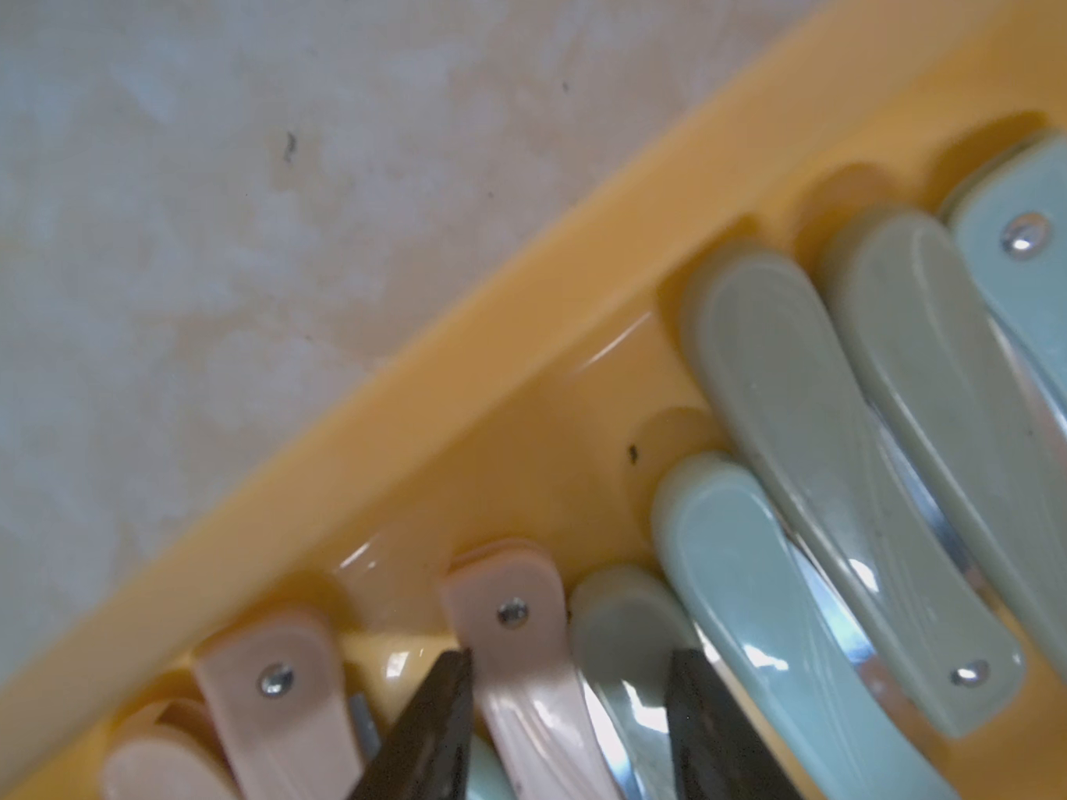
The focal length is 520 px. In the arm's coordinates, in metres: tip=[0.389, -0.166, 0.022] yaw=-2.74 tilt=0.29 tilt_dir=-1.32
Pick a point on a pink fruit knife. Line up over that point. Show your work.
Pink fruit knife: pixel (518, 682)
Where the gripper would land: (550, 657)
Offset right in the image ~ -0.005 m
Offset up in the image ~ -0.002 m
Image right, in the arm's axes = (cos(yaw), sin(yaw)) = (cos(-2.74), sin(-2.74)) = (-0.920, -0.391)
Image up, in the arm's axes = (-sin(yaw), cos(yaw)) = (0.391, -0.920)
Move = offset right * image right + offset up * image up = -0.005 * (-0.920, -0.391) + (-0.002) * (0.391, -0.920) = (0.004, 0.004) m
Target = tip + move = (0.389, -0.166) + (0.004, 0.004) = (0.393, -0.162) m
Length of the move = sqrt(0.004**2 + 0.004**2) = 0.006 m
Lined up before the move (within 0.02 m)? 0.006 < 0.02, so yes
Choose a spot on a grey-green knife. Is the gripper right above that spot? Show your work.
Grey-green knife: pixel (624, 626)
Where the gripper would land: (550, 657)
Offset right in the image ~ 0.012 m
Offset up in the image ~ 0.009 m
Image right, in the arm's axes = (cos(yaw), sin(yaw)) = (cos(-2.74), sin(-2.74)) = (-0.920, -0.391)
Image up, in the arm's axes = (-sin(yaw), cos(yaw)) = (0.391, -0.920)
Move = offset right * image right + offset up * image up = 0.012 * (-0.920, -0.391) + 0.009 * (0.391, -0.920) = (-0.008, -0.013) m
Target = tip + move = (0.389, -0.166) + (-0.008, -0.013) = (0.381, -0.179) m
Length of the move = sqrt((-0.008)**2 + (-0.013)**2) = 0.015 m
Lined up (within 0.02 m)? 0.015 < 0.02, so yes
